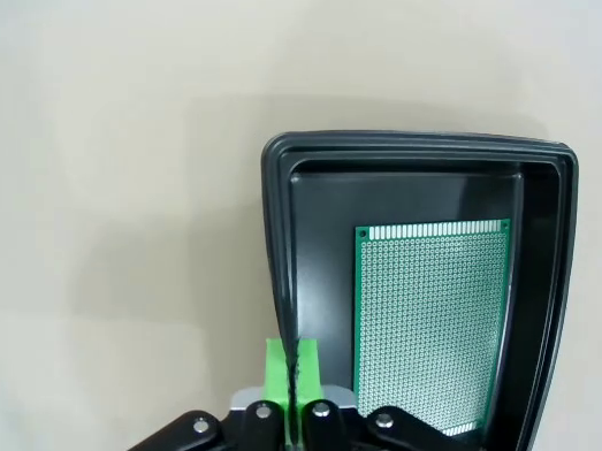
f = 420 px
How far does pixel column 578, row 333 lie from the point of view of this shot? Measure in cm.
20.4 cm.
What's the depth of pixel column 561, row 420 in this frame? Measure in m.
0.214 m.
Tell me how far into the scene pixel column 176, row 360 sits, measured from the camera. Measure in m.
0.184 m.
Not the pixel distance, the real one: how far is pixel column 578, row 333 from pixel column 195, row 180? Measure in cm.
23.0 cm.
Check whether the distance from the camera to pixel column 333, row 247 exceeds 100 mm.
Yes.
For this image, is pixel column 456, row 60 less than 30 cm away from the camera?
Yes.
